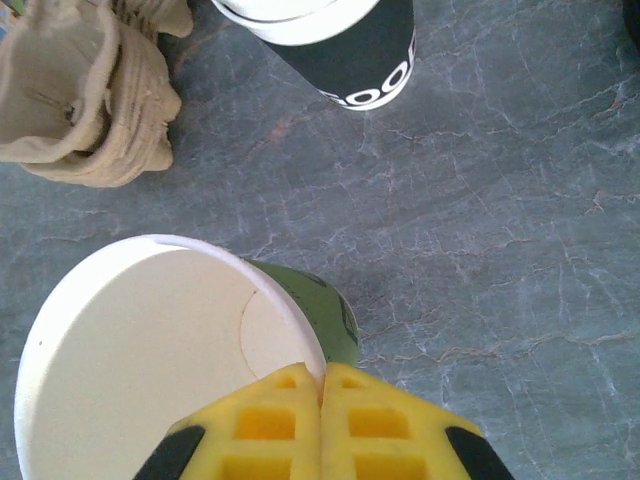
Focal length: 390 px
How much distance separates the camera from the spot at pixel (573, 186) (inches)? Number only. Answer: 8.0
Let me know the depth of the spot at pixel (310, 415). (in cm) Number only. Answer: 6.7
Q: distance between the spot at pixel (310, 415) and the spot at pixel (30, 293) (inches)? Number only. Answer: 14.8
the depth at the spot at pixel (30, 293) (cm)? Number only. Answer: 34.2
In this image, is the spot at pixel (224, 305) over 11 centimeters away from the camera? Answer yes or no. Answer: Yes.
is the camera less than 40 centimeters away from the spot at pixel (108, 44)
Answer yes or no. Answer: Yes.
